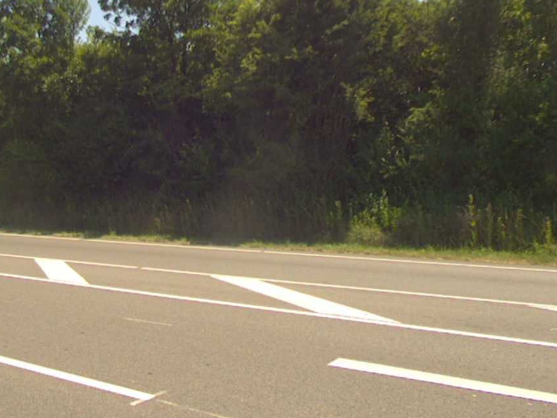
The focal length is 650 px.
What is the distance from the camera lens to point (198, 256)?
13648 millimetres

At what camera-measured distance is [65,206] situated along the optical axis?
22.2m

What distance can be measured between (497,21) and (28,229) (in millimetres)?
15278

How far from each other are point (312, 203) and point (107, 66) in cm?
962

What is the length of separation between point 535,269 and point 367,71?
24.1 feet

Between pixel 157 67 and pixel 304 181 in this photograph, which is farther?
pixel 157 67

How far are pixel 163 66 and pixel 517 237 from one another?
11.9 m

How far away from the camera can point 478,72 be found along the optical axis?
1692 cm

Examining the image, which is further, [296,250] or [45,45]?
[45,45]

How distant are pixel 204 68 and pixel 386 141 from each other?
24.9 feet

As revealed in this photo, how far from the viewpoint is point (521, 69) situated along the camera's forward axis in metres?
17.2

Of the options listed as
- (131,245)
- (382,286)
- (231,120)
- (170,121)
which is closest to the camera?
(382,286)

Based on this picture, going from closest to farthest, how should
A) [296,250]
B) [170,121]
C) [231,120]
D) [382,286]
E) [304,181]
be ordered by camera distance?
[382,286]
[296,250]
[304,181]
[231,120]
[170,121]

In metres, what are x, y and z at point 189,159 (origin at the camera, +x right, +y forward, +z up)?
(-2.88, 20.65, 1.53)

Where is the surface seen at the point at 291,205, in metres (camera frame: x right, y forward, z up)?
(0.30, 18.17, 0.10)

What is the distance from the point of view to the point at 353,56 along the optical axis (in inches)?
667

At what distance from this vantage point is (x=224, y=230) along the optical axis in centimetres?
1810

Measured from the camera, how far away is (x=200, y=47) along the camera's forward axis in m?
20.7

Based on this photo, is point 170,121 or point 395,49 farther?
point 170,121

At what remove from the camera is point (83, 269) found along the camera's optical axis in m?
11.1

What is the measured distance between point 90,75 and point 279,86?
8.75m

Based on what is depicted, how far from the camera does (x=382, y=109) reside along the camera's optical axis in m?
18.9

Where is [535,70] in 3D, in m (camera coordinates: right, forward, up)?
(6.18, 17.01, 3.32)
